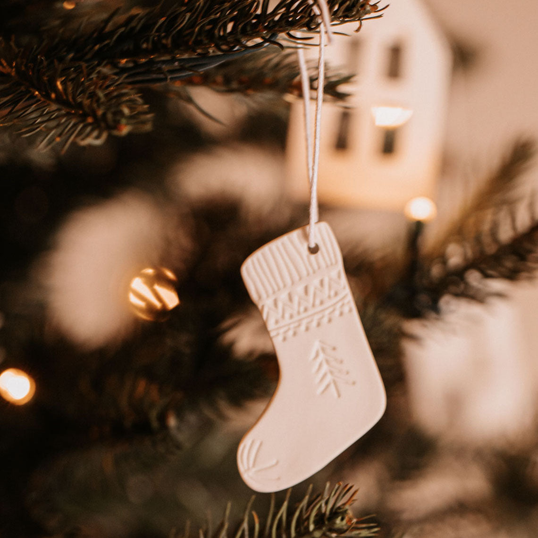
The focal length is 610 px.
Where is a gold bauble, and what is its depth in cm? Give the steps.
Location: (153, 294)
Edge pixels: (147, 321), (160, 267)
Apparent size = sqrt((160 - 147)^2 + (321 - 267)^2) = 56 px
Physical size: about 2.0 cm
Depth = focal length * physical size / apparent size = 610 * 2.0 / 56 = 21.8 cm
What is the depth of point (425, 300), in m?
0.22
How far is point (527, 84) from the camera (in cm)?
31.9
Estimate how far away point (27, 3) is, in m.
0.18
